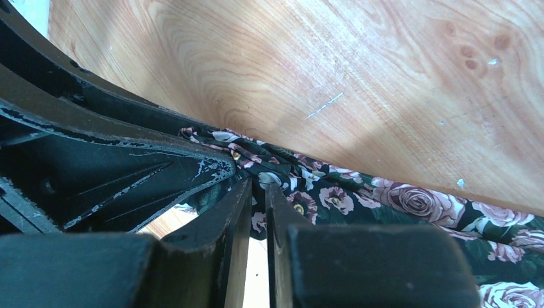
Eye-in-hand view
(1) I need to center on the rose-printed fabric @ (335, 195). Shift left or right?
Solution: right
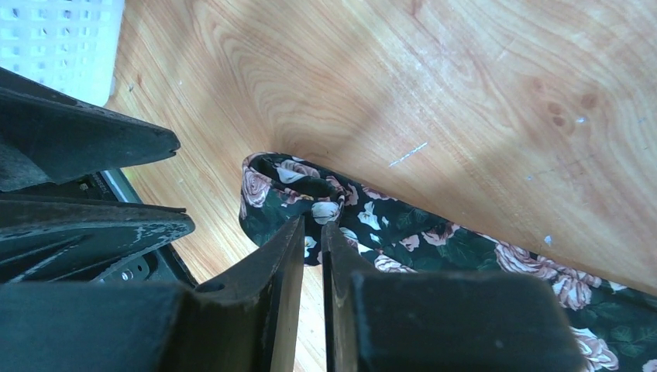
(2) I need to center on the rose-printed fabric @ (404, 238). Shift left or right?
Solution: right
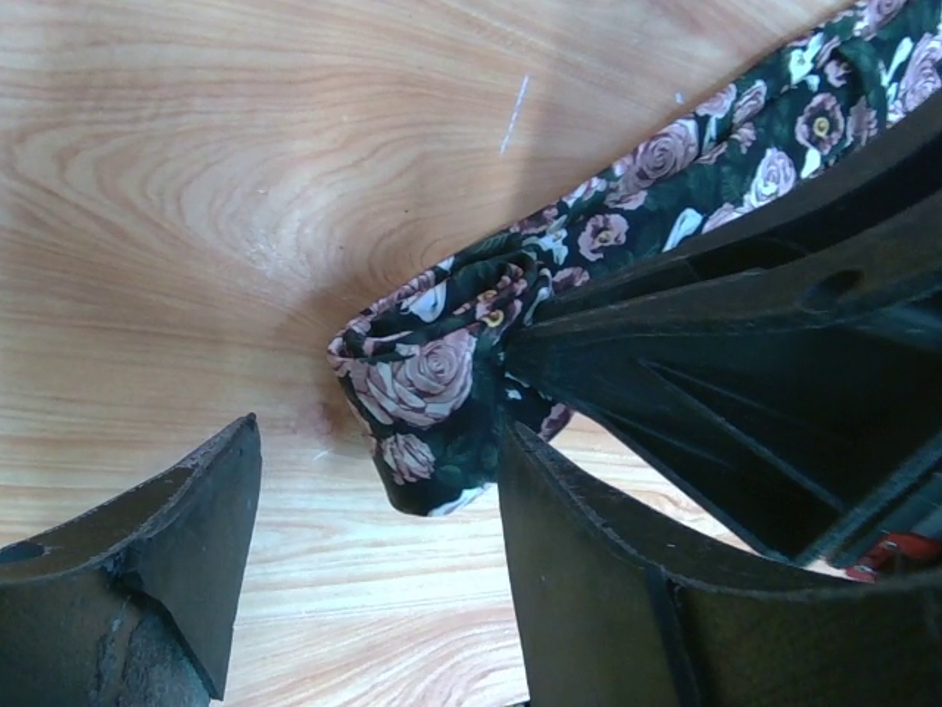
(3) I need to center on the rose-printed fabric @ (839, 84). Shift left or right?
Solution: right
